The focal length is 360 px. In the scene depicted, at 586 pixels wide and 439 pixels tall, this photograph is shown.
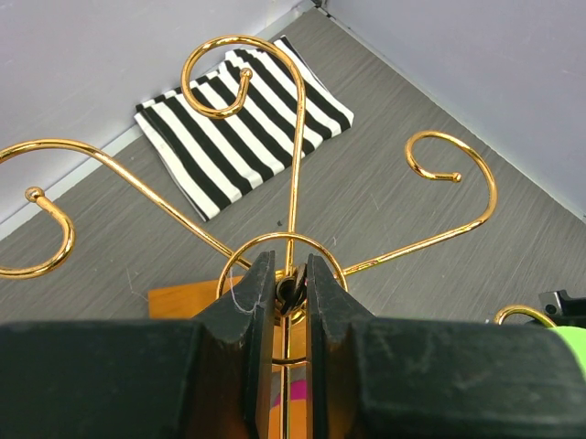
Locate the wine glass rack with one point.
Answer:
[296, 182]

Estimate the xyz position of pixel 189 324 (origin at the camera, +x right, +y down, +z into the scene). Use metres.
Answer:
(-0.011, 0.011, 0.037)

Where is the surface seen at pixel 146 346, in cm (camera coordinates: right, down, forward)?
(-1.4, 1.2, 3.3)

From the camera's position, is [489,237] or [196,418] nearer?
[196,418]

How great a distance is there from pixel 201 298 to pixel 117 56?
12.13 inches

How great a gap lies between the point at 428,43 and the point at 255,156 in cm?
38.2

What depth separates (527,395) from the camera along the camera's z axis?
30 millimetres

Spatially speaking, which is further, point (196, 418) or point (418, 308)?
point (418, 308)

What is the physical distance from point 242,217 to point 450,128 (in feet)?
1.30

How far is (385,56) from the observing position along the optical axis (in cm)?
69.4

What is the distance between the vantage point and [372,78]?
624mm

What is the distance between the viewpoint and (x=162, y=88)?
53.0cm

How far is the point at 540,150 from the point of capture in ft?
2.08

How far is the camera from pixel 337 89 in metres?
0.60

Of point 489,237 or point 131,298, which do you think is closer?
point 131,298

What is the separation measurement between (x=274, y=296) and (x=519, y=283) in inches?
21.35

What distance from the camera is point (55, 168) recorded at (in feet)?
1.53

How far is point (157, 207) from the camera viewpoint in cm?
48.0
